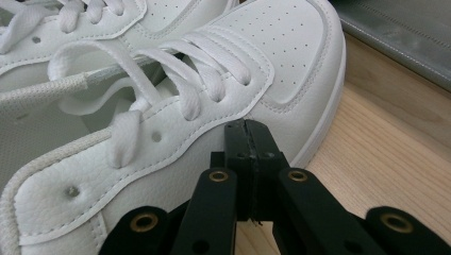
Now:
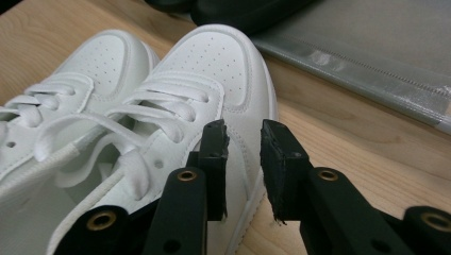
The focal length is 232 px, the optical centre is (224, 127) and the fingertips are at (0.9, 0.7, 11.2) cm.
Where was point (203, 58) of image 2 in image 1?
[271, 28]
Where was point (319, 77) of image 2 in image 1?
[404, 64]
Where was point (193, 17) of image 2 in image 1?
out of view
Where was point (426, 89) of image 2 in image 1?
out of view
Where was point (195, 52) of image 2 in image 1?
[266, 16]
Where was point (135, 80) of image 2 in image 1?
[192, 26]
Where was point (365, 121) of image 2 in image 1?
out of view
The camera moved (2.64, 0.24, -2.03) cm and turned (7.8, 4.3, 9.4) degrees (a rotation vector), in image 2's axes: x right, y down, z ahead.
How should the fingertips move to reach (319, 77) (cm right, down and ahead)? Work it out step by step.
Match in image 1: (404, 64)
Lens distortion: small
Corrected for the turn = (404, 64) rotated by (-7.8, -4.3, -9.4) degrees = (363, 74)
Parallax in x = 363 − 319 = 44 px
Pixels from centre = 363 − 224 = 139 px
Depth = (focal length × move right − pixels from centre × move ahead) / parallax = (232 × 2.64 − 139 × (-2.03)) / 44 = (612.48 − (-282.17)) / 44 = 894.65 / 44 = 20.3 cm
Right of the camera = (x − centre x) × depth / focal length = (319 − 224) × 20.3 / 232 = 8.3 cm
Down from the camera = (y − centre y) × depth / focal length = (77 − 127) × 20.3 / 232 = -4.4 cm
From the fingertips = (right, down, depth) − fingertips = (8.3, -4.4, 20.3) − (0.9, 0.7, 11.2) = (7.4, -5.1, 9.1) cm
Would closing now pinch that exact spot? no
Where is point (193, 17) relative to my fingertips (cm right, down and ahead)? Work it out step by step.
Match in image 1: out of view, so can't triangulate
Estimated depth ≈ 23.4 cm
Right of the camera = (x − centre x) × depth / focal length = (193 − 224) × 23.4 / 232 = -3.1 cm
Down from the camera = (y − centre y) × depth / focal length = (17 − 127) × 23.4 / 232 = -11.1 cm
From the fingertips = (right, down, depth) − fingertips = (-3.1, -11.1, 23.4) − (0.9, 0.7, 11.2) = (-4.0, -11.8, 12.2) cm
Would closing now pinch that exact spot? no
